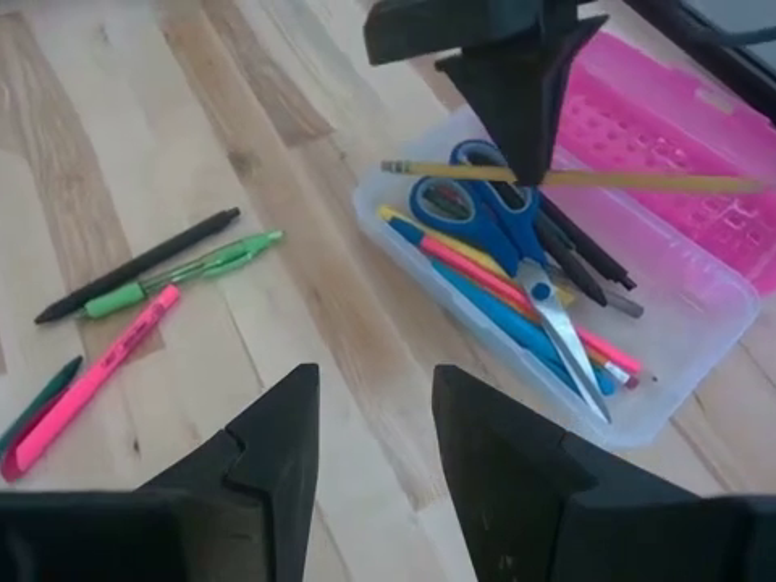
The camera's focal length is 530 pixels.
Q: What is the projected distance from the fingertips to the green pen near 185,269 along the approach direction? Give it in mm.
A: 227 mm
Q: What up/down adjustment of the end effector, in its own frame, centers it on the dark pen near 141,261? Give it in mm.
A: 44 mm down
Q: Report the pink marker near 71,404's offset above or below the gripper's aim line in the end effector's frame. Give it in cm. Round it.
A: 11 cm down
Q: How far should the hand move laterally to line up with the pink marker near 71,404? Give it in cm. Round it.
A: 15 cm left
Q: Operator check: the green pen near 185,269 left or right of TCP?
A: Left
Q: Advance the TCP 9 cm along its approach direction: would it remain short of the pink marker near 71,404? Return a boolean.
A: True
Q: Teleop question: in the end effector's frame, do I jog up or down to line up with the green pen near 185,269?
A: Down
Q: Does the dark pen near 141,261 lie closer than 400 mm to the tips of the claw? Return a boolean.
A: True
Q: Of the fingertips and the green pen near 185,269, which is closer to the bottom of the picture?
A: The fingertips
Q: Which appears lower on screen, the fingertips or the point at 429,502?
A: The point at 429,502
